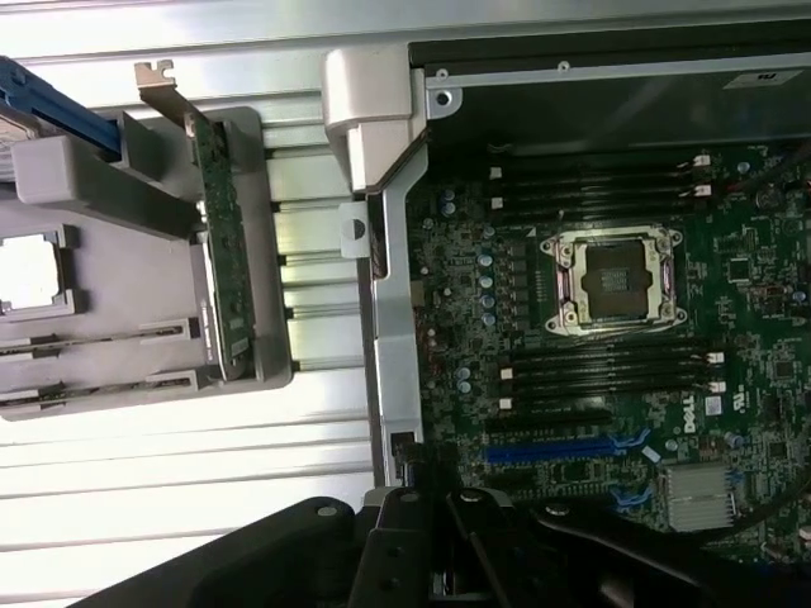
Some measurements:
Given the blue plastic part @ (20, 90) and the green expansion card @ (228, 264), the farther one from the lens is the green expansion card.
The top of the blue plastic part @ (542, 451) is 2 centimeters above the table.
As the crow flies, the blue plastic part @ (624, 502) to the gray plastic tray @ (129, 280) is 39 centimeters.
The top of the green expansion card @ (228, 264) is 8 centimeters above the table.
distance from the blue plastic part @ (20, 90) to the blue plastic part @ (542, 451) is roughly 37 centimeters
